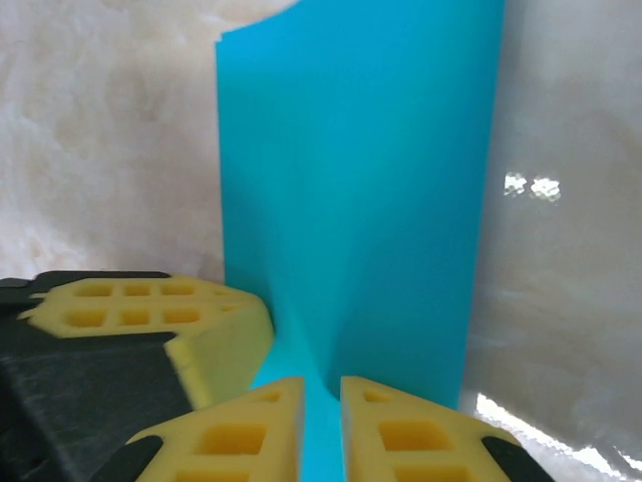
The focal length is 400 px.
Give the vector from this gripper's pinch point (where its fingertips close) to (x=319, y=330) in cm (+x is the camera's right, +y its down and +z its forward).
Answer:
(-0.1, -0.9, 2.6)

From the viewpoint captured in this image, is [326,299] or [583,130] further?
[326,299]

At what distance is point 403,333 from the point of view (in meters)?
0.104

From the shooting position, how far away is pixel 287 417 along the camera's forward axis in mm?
70

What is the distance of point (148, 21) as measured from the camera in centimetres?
14.0

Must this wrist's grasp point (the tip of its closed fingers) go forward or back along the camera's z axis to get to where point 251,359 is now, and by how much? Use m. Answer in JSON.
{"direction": "forward", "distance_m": 0.022}

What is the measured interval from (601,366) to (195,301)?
0.337ft

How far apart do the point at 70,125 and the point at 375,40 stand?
0.159m

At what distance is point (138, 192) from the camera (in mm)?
162

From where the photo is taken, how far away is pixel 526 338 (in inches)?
3.46

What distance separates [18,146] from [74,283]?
0.506 feet

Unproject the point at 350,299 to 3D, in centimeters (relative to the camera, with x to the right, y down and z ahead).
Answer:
(0.8, 1.5, 11.1)

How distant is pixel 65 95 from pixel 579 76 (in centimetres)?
20.3

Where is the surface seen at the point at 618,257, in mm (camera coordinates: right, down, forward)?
(58, 2, 76)

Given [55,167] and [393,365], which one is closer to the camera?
[393,365]

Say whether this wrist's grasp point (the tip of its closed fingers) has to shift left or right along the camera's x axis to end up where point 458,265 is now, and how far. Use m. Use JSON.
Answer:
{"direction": "right", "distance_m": 0.032}

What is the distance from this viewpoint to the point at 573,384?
8.4 centimetres

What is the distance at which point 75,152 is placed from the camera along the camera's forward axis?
0.608 feet

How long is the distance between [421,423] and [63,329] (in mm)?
84

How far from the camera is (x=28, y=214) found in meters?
0.228

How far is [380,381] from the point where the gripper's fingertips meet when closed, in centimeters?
2.3

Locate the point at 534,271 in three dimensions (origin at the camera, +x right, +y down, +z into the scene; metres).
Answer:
(0.046, 0.006, 0.085)

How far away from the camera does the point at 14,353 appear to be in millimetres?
82

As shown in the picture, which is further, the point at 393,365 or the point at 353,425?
the point at 393,365

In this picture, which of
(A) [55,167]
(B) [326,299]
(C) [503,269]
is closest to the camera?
(C) [503,269]

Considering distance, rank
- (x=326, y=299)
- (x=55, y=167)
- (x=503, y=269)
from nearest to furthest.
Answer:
(x=503, y=269)
(x=326, y=299)
(x=55, y=167)
